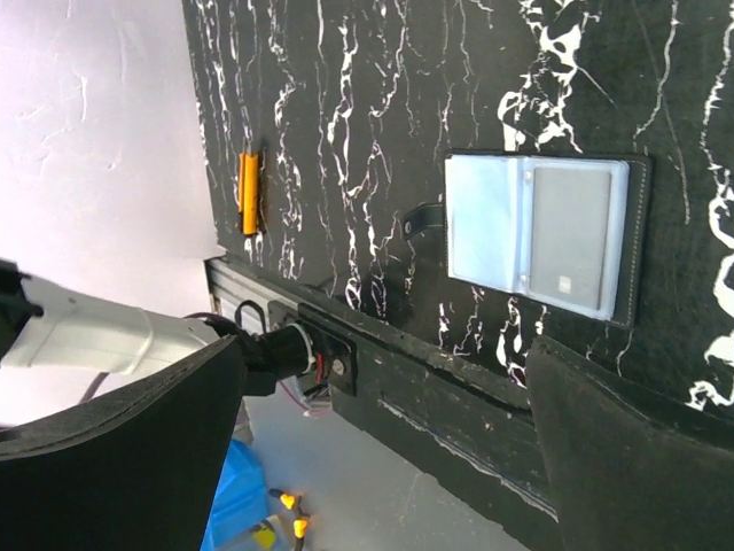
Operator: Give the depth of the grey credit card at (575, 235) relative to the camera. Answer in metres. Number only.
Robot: 0.303
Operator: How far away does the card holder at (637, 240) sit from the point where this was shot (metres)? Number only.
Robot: 0.278
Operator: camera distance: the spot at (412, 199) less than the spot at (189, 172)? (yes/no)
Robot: yes
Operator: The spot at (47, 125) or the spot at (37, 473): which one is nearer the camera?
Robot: spot at (37, 473)
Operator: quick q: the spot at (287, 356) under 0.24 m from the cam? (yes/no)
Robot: no
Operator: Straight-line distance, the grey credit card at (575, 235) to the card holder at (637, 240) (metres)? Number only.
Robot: 0.036
